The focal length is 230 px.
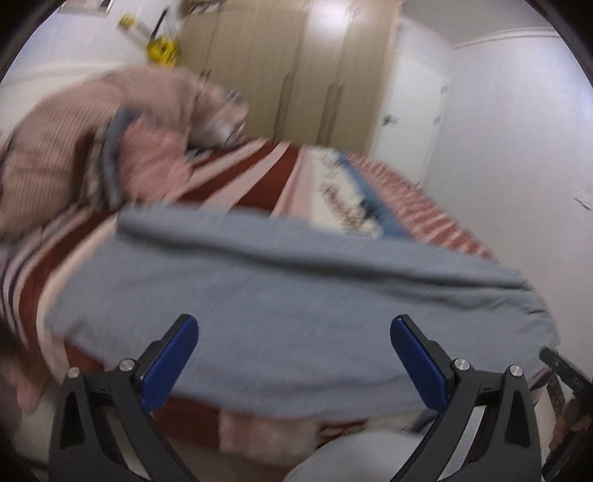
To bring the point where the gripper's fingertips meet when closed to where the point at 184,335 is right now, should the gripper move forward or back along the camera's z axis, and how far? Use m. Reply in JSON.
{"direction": "back", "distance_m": 0.036}

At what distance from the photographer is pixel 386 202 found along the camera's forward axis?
0.639 meters

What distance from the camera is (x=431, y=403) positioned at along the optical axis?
0.062 meters

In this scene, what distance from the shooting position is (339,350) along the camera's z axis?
0.201 m

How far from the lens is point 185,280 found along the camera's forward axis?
0.774ft

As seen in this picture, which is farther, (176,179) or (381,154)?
(381,154)

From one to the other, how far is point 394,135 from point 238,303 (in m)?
2.964

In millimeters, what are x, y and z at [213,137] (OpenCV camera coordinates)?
(-345, -474, 832)

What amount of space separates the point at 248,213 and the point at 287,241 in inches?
3.97

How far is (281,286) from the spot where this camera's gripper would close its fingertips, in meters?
0.125

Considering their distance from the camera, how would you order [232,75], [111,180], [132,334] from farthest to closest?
[232,75] → [111,180] → [132,334]

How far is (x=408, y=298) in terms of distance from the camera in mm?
266

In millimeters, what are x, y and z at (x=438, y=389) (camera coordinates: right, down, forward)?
(53, 52, 60)

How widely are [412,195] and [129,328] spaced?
959 mm

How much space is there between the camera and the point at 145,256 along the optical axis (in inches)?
9.82

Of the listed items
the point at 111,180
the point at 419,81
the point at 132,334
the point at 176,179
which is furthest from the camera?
the point at 419,81

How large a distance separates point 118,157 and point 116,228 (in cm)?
17.6

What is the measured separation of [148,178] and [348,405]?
18.75 inches

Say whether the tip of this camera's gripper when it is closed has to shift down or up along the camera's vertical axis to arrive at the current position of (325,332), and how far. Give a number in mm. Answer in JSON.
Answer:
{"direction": "down", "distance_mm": 48}

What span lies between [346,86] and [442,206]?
172.0 centimetres

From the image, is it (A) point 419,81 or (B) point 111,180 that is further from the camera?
(A) point 419,81

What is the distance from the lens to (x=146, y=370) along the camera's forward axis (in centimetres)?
6.2

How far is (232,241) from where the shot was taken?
0.287 m

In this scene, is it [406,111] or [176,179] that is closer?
[176,179]

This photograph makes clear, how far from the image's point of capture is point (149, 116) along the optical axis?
0.489 m

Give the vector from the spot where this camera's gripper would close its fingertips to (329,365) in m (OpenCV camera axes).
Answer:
(0.031, 0.071, 0.056)

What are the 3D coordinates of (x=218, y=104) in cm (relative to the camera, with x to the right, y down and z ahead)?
(-33.3, -63.4, 80.4)
